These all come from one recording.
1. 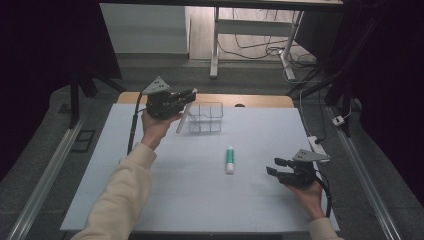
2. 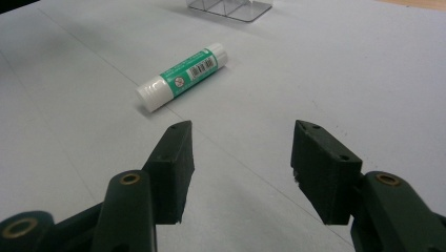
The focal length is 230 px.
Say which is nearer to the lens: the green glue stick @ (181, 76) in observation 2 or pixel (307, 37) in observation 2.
green glue stick @ (181, 76) in observation 2
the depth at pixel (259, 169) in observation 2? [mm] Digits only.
164
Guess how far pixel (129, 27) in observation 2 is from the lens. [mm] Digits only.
341
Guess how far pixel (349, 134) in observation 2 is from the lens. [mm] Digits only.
173
